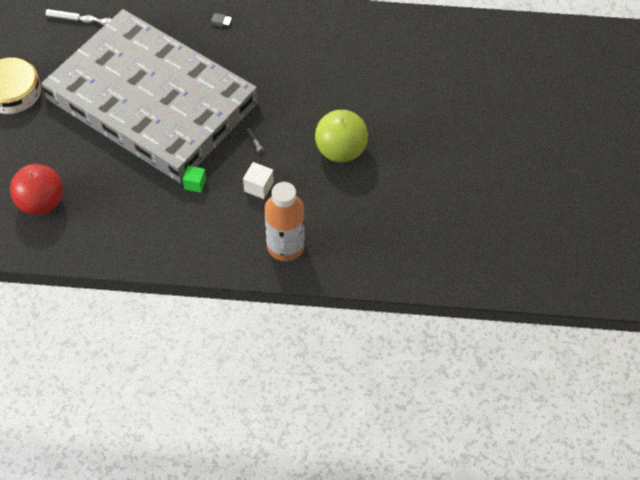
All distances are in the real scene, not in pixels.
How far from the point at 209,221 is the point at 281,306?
855 mm

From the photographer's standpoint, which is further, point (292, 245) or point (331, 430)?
point (331, 430)

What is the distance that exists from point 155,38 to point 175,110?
0.466 ft

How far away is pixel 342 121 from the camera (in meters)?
1.554

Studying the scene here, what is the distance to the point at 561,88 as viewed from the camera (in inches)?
66.04

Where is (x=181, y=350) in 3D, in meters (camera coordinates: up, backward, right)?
(-0.231, -2.328, -0.290)

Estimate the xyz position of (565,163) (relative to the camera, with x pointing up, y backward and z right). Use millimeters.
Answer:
(111, -1605, 355)

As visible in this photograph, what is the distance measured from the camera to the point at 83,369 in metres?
2.303

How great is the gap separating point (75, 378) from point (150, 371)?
154mm

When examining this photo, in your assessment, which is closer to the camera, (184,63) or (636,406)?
(184,63)

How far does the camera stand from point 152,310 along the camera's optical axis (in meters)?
2.376

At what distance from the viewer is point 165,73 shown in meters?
1.638

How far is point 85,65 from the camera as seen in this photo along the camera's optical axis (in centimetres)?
164.4

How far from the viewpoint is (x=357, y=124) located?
5.116 ft

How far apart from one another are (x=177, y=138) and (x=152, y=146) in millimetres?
37

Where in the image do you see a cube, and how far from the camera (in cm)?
[258,180], 154.8 cm

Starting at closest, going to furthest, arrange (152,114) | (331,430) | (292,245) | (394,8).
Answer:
(292,245)
(152,114)
(394,8)
(331,430)

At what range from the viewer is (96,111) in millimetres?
1600
